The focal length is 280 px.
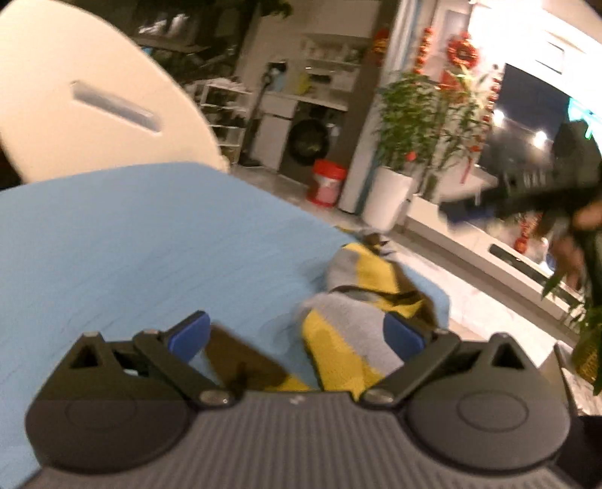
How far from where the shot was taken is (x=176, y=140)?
3.107 ft

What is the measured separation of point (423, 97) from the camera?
2135mm

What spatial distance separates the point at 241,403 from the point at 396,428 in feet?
0.12

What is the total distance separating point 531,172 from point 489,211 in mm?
63

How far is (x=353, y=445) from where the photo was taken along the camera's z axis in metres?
0.05

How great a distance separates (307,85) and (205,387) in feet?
12.09

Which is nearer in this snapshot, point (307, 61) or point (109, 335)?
point (109, 335)

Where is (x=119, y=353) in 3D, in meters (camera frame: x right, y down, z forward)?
(-0.062, 0.034, 0.079)

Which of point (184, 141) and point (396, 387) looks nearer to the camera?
point (396, 387)

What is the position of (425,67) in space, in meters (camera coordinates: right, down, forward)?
(1.365, -2.020, 2.272)

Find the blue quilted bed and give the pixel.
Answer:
(132, 245)

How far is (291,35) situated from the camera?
292.7 cm

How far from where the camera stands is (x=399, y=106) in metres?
2.23

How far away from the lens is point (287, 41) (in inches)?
117.21

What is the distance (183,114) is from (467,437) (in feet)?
3.79

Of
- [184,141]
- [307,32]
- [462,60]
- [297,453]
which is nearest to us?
[297,453]

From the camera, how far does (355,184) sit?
2657mm

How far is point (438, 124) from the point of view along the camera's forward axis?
2188 mm
